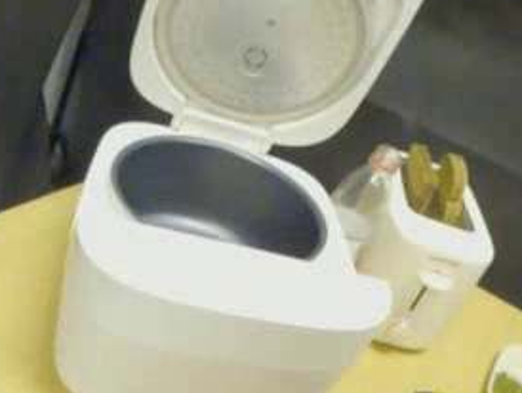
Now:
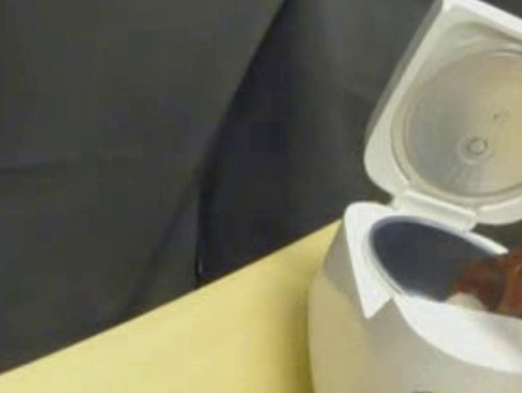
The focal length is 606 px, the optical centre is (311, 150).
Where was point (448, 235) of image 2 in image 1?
[235, 158]
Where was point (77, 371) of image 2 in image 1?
out of view
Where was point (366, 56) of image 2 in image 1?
out of view
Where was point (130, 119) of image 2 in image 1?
out of view
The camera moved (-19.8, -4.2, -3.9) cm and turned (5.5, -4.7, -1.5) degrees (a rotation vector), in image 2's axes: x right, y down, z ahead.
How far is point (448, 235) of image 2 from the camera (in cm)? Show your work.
In image 1: (235, 158)
Lens distortion: too large to triangulate
Depth by eye ≈ 69.0 cm
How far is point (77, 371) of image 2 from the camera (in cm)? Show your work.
In image 1: out of view, so can't triangulate
Depth by eye ≈ 47.8 cm
